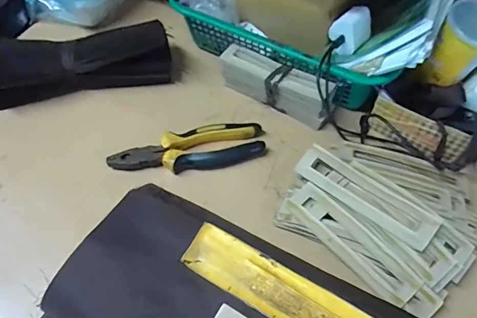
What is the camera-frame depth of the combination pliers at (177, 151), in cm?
48.0
